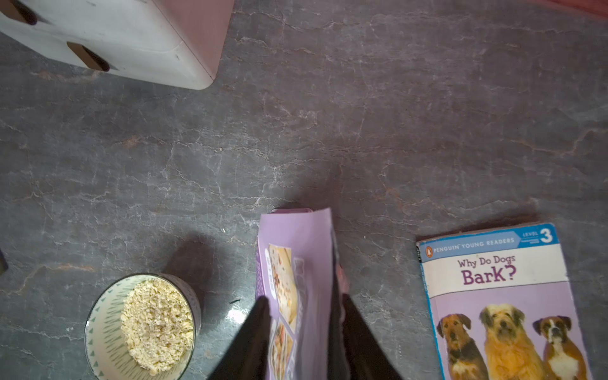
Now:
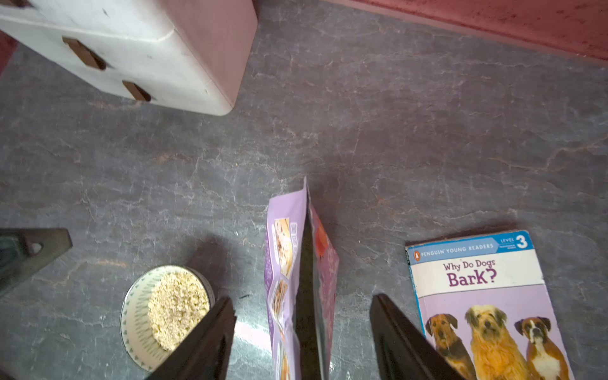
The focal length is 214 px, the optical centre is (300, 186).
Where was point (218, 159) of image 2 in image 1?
[198, 143]
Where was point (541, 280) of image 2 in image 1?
[564, 277]
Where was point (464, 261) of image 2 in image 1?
[480, 257]
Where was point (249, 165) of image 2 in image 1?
[236, 150]
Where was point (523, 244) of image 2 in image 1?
[548, 238]
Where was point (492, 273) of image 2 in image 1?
[511, 269]
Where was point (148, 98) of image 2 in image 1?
[106, 67]
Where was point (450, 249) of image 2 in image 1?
[466, 244]
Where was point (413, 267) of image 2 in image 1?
[425, 264]
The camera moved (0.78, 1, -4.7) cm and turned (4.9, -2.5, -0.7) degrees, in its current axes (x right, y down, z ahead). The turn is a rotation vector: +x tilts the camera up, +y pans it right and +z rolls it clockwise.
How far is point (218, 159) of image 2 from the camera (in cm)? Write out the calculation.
In image 1: (198, 143)
Lens distortion: small
Without the rotation = (198, 143) rotated by (-4.9, 2.5, 0.7) degrees = (211, 161)
Disparity in x = 211 - 218 = -7 px, too small to triangulate
Estimated depth ≈ 35.3 cm
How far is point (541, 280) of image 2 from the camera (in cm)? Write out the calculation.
In image 1: (564, 277)
Lens distortion: small
Without the rotation = (564, 277) rotated by (-4.9, 2.5, 0.7) degrees = (600, 309)
Disparity in x = 600 - 541 = 59 px
Pixels from centre = 600 - 300 = 300 px
Depth = (focal length × move right - pixels from centre × move ahead) / disparity = (214 × 0.78 - 300 × (-4.7)) / 59 = (166.92 - (-1410)) / 59 = 1576.92 / 59 = 26.7 cm
